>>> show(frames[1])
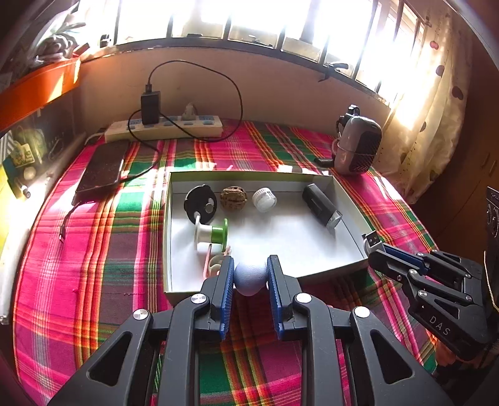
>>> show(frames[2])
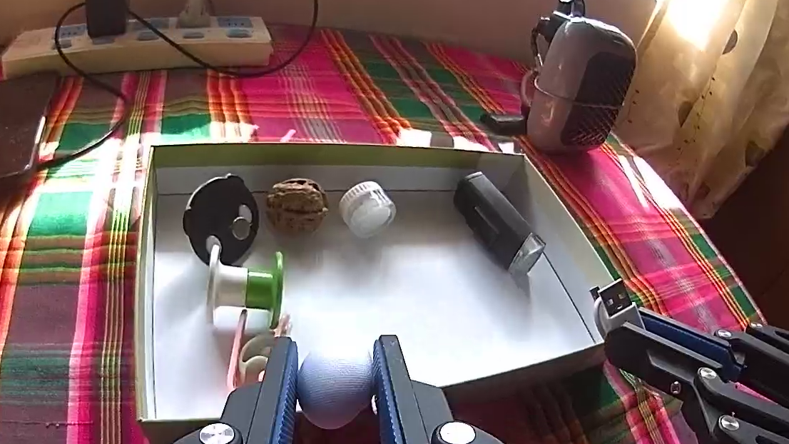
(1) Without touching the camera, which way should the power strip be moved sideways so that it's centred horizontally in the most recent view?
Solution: right
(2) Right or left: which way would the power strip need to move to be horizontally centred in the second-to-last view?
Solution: right
